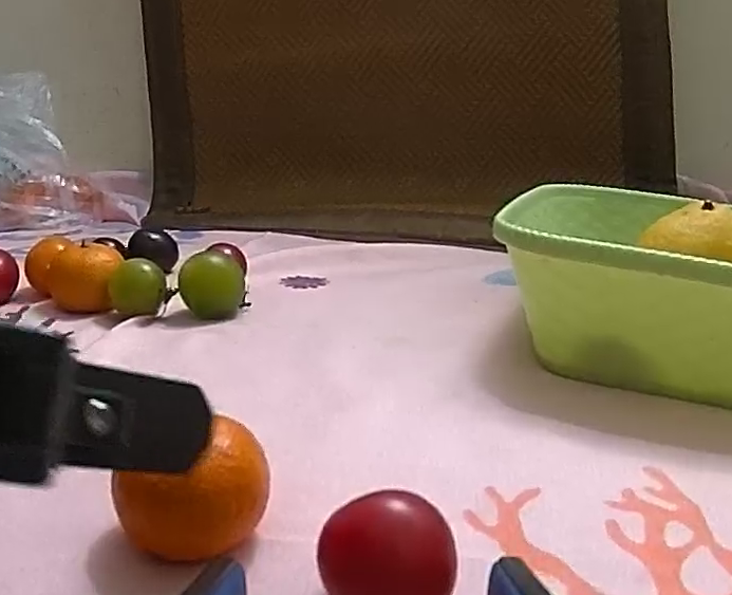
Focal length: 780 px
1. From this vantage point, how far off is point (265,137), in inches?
approximately 23.1in
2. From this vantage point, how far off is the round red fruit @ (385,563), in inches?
approximately 5.7in
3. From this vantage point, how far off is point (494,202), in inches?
approximately 21.6in
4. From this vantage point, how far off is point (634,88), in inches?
approximately 20.5in
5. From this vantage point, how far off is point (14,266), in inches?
approximately 14.3in
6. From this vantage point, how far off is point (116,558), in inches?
approximately 7.0in
